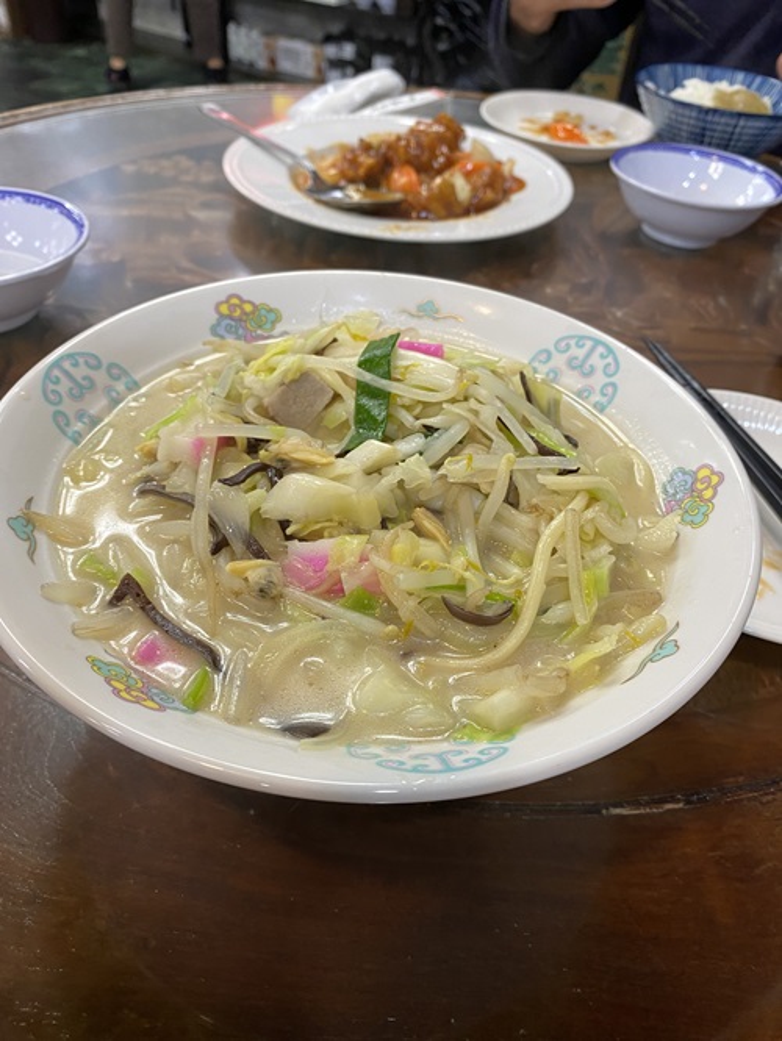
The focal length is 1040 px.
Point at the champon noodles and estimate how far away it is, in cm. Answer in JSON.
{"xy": [363, 536], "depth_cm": 38.4}
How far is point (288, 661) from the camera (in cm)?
36.6
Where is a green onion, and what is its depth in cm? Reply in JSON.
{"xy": [373, 394], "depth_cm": 42.1}
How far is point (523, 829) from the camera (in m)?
0.35
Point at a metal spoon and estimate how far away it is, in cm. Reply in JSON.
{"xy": [307, 171], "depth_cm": 64.1}
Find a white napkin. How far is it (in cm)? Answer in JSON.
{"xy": [347, 94], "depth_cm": 79.1}
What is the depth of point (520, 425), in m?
0.42
